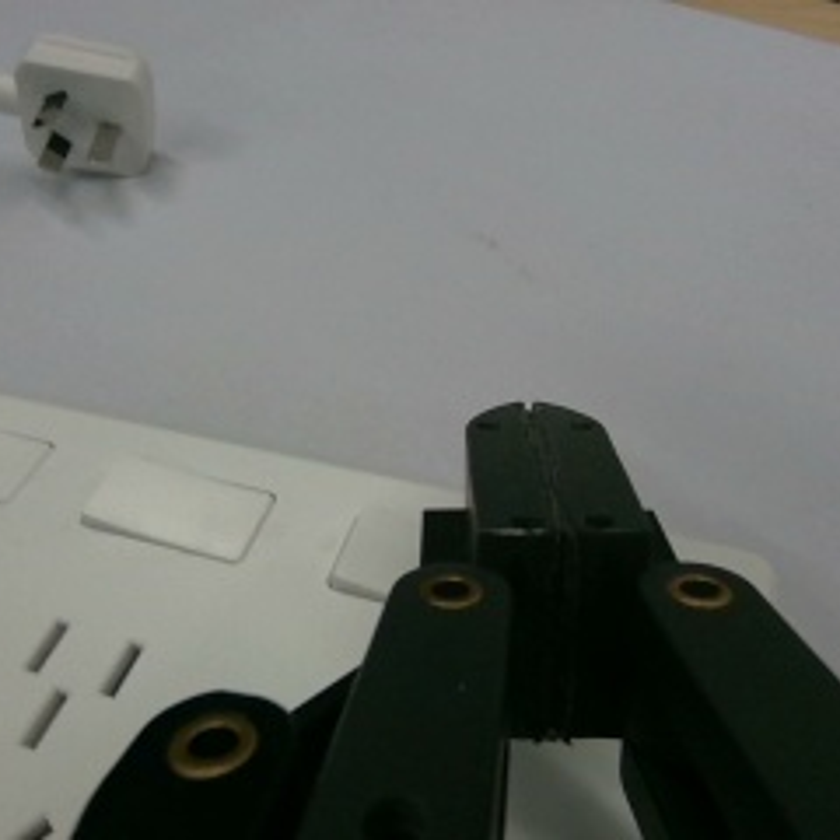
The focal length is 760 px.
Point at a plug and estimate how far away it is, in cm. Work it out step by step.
Pixel: (82, 78)
Edges: (19, 105), (152, 105)
Size in the image = 152 - 19 = 133 px
Actual size: about 3.7 cm
Depth = focal length * actual size / size in the image = 760 * 3.7 / 133 = 21.1 cm
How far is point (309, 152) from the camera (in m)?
0.247
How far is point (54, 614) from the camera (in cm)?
11.2
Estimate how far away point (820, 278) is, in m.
0.191
